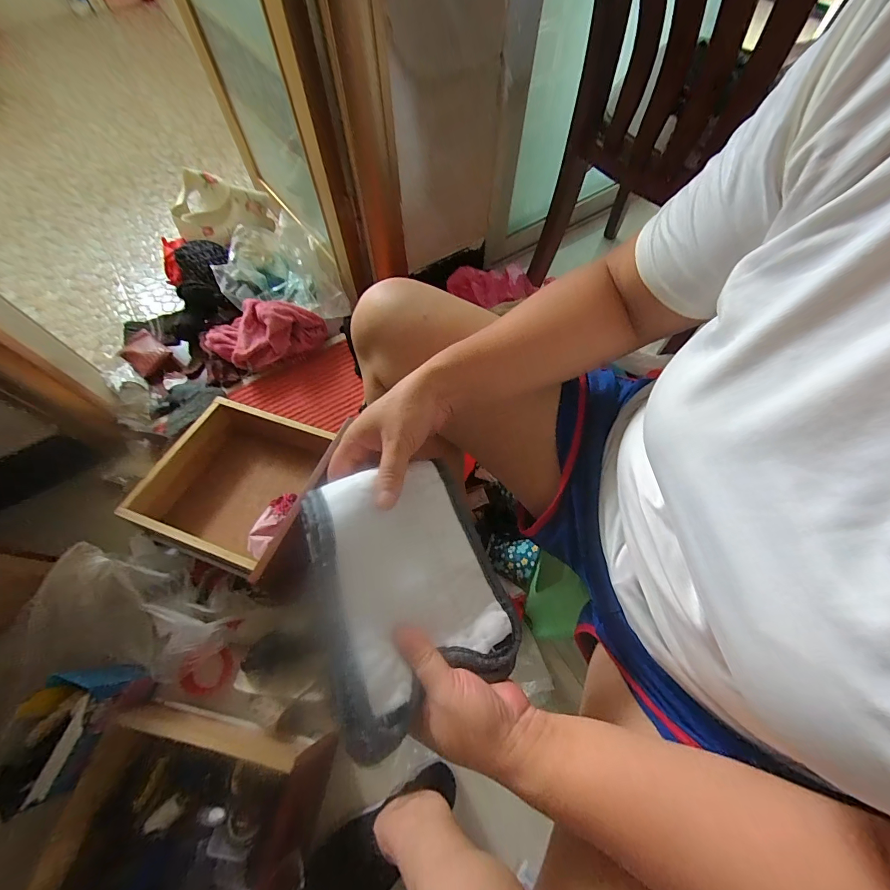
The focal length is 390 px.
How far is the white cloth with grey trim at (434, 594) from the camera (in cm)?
29.6
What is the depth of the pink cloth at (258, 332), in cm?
90.2
